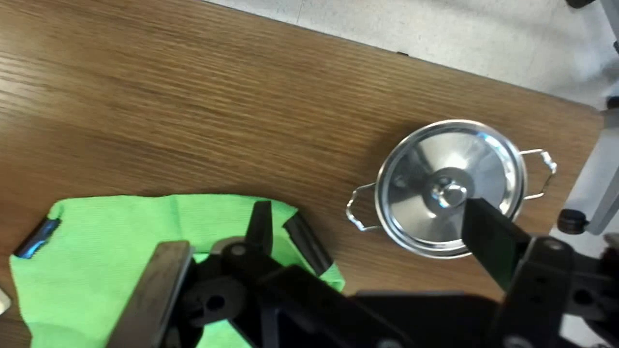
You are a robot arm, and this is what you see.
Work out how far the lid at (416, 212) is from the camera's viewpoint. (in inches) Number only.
10.5
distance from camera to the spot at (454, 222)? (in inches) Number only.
10.6
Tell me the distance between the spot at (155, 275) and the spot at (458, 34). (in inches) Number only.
39.4
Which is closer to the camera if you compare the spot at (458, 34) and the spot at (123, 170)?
spot at (123, 170)
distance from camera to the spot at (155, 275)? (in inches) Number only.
3.8
